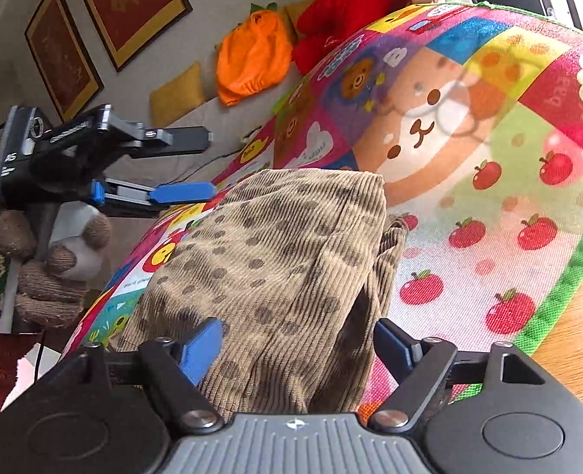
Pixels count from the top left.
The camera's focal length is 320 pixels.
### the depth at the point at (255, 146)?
38.1 inches

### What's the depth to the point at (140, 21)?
53.8 inches

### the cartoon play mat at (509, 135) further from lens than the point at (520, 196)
yes

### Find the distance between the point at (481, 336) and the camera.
5.7 inches

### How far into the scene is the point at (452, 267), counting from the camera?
7.8 inches

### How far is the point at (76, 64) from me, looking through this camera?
65.0 inches

